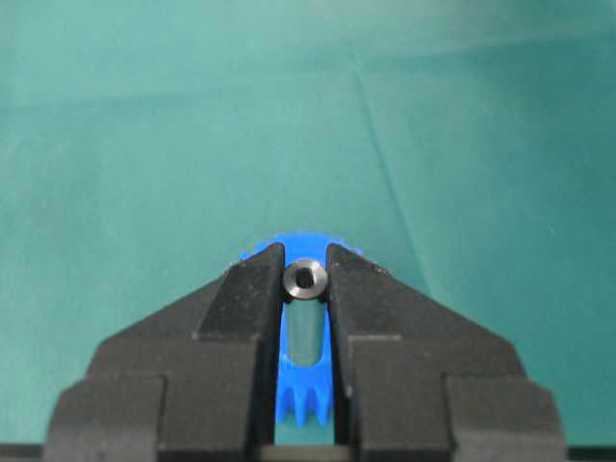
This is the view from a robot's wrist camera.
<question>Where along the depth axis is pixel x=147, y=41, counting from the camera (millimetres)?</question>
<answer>407 millimetres.</answer>
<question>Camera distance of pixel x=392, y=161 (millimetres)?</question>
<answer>352 millimetres.</answer>
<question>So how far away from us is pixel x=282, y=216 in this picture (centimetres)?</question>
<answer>33.0 centimetres.</answer>
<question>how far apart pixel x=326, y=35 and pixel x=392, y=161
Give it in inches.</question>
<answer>4.5 inches.</answer>
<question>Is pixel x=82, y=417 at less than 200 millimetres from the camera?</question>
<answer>Yes.</answer>
